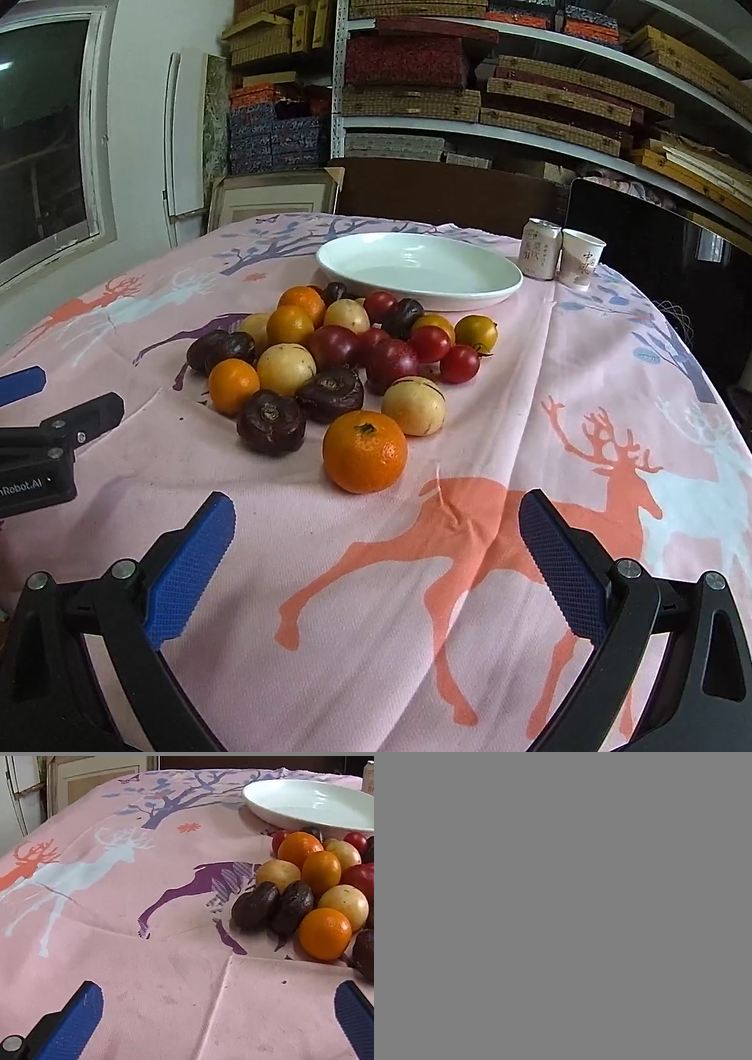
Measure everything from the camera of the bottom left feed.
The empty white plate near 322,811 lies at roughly 413 mm from the camera.
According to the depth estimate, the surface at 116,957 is 206 mm from the camera.
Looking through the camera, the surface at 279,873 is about 234 mm away.
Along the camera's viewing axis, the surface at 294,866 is 239 mm out.
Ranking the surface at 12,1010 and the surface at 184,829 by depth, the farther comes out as the surface at 184,829.
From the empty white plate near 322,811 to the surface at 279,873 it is 264 mm.
